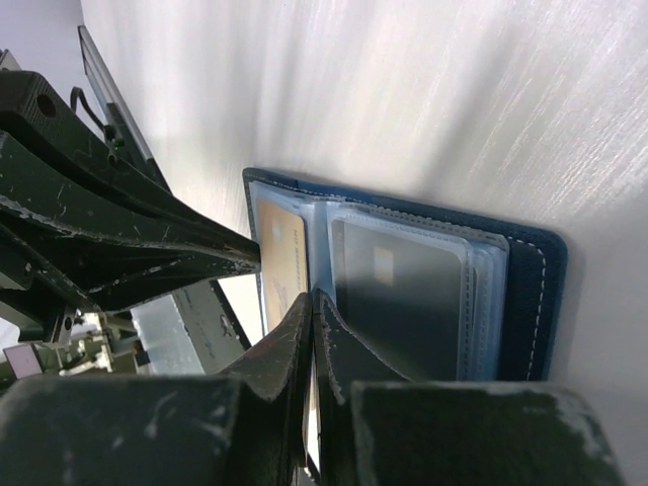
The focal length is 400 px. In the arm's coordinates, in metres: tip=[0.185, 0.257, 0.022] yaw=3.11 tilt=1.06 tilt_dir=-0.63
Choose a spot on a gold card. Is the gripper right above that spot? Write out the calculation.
Gold card: at (281, 237)
Going straight down, the gripper lands at: (343, 290)
Gap right in the picture ≈ -0.029 m
Gap up in the picture ≈ 0.016 m
Picture right, in the arm's axes = (cos(yaw), sin(yaw)) = (cos(3.11), sin(3.11)) = (-1.000, 0.032)
Picture up, in the arm's axes = (-sin(yaw), cos(yaw)) = (-0.032, -1.000)
Move = gap right × picture right + gap up × picture up = -0.029 × (-1.000, 0.032) + 0.016 × (-0.032, -1.000) = (0.028, -0.017) m
Target = tip + move = (0.185, 0.257) + (0.028, -0.017) = (0.213, 0.240) m
Length of the move = √(0.028² + (-0.017)²) = 0.033 m
Lined up (within 0.02 m)? 0.033 ≥ 0.02, so no
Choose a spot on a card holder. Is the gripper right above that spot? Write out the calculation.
Card holder: at (511, 349)
Going straight down, the gripper lands at: (343, 290)
Gap right in the picture ≈ 0.071 m
Gap up in the picture ≈ 0.016 m, after correcting for the viewing angle (in raw pixels, the point is below the landing spot)
Picture right, in the arm's axes = (cos(yaw), sin(yaw)) = (cos(3.11), sin(3.11)) = (-1.000, 0.032)
Picture up, in the arm's axes = (-sin(yaw), cos(yaw)) = (-0.032, -1.000)
Move = gap right × picture right + gap up × picture up = 0.071 × (-1.000, 0.032) + 0.016 × (-0.032, -1.000) = (-0.072, -0.014) m
Target = tip + move = (0.185, 0.257) + (-0.072, -0.014) = (0.113, 0.243) m
Length of the move = √((-0.072)² + (-0.014)²) = 0.073 m
Lined up (within 0.02 m)? 0.073 ≥ 0.02, so no
